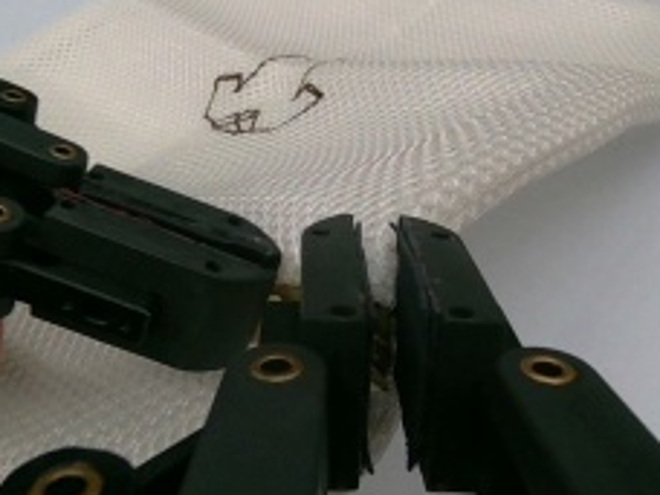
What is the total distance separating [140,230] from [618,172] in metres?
0.224

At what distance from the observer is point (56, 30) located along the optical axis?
35.0cm

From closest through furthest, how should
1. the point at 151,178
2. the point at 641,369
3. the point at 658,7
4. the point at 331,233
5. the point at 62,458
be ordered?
the point at 62,458
the point at 331,233
the point at 641,369
the point at 151,178
the point at 658,7

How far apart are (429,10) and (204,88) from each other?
0.452 ft

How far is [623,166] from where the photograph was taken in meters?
0.271

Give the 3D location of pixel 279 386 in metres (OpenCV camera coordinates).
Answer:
(-0.006, 0.015, 0.070)

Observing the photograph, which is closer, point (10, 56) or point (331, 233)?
point (331, 233)

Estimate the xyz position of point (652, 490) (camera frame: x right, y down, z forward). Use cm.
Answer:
(2.8, 2.1, 5.5)

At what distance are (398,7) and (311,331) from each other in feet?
1.046

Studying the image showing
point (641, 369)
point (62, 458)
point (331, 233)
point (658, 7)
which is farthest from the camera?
point (658, 7)

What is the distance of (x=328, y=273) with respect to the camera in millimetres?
93

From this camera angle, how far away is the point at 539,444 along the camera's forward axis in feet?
0.200

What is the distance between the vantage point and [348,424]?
0.083 metres

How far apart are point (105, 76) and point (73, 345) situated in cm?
18.9

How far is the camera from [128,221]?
0.113m

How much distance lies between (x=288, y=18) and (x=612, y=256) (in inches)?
8.75

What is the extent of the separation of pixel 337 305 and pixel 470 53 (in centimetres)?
27.2

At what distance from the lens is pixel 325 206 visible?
5.82 inches

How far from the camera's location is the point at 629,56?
30.8 centimetres

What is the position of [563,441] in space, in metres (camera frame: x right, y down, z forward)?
(0.022, 0.019, 0.060)

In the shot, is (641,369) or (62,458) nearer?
(62,458)

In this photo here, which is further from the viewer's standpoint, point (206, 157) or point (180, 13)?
point (180, 13)

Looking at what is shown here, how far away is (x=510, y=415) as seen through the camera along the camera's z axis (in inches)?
2.67
